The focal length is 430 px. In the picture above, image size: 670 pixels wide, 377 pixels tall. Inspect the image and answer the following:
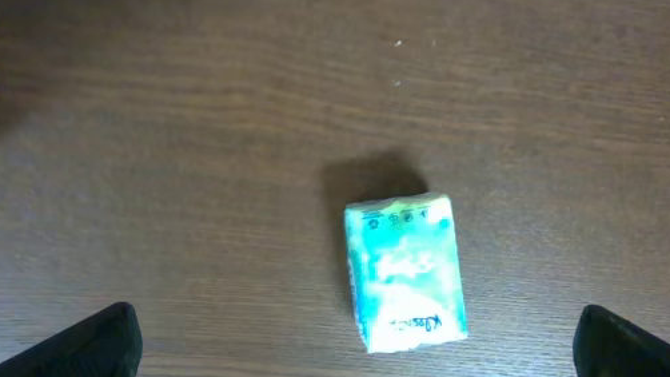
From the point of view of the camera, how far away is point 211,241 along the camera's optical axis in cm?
23.4

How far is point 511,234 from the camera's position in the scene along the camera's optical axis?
9.68 inches

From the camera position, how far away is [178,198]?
231 millimetres

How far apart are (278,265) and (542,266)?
0.152 metres

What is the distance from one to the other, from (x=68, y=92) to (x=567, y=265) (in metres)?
0.289

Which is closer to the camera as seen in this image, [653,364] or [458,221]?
[653,364]

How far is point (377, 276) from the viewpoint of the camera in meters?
0.211

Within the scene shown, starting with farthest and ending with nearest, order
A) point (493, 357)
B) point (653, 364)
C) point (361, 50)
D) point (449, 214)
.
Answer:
point (493, 357), point (361, 50), point (449, 214), point (653, 364)

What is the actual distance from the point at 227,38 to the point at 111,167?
9.0 centimetres

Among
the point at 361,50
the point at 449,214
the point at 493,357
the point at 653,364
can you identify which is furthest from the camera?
the point at 493,357

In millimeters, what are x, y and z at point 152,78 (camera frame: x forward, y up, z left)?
(225, 57, 94)

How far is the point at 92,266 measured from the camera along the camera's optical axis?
0.231 m

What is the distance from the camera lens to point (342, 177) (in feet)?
0.775

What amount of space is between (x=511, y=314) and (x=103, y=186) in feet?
0.772

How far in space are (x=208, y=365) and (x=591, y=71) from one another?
271mm

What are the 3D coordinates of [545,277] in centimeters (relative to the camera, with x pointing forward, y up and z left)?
(24.9, -5.2, -12.3)

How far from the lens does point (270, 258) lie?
237 mm

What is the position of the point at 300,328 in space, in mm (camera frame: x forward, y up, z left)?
(242, -76, 18)

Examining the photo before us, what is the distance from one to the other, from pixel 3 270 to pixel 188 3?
0.546ft

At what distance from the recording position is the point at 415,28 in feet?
0.761

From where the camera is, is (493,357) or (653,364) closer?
(653,364)

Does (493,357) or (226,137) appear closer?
(226,137)

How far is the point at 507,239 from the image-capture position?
24.6 centimetres
